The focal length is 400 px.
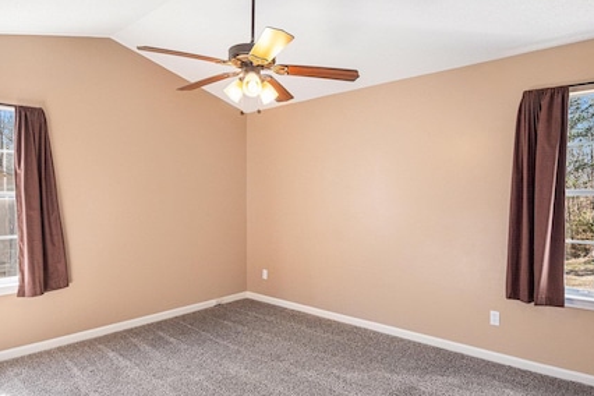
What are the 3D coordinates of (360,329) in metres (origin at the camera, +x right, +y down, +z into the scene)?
(0.68, 1.40, 4.16)

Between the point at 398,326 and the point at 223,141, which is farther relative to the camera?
the point at 223,141

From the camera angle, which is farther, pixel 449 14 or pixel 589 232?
pixel 589 232

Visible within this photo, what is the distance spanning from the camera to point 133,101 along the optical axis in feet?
14.1

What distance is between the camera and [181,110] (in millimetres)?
4732

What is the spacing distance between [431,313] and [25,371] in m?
3.51

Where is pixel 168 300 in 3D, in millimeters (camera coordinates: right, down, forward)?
(-1474, 1181, 4599)

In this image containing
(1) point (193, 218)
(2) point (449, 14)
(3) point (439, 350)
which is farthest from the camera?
(1) point (193, 218)

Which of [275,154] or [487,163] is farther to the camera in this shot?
[275,154]

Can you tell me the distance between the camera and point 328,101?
179 inches

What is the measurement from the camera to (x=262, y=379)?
305 centimetres

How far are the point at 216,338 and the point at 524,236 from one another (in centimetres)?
293

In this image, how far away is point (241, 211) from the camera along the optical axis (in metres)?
5.43

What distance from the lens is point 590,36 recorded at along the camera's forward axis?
2899 mm

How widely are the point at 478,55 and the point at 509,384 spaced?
2650mm

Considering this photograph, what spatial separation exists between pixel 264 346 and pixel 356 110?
102 inches

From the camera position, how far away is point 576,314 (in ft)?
9.64

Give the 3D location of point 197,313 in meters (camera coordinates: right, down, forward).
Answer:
(-1.18, 1.37, 4.75)

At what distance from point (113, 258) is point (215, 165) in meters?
1.63

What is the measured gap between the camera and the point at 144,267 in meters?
4.41

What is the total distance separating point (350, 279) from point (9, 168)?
137 inches

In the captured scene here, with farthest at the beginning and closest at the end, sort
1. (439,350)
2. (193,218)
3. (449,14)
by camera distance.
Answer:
(193,218), (439,350), (449,14)

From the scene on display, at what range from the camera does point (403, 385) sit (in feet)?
9.59
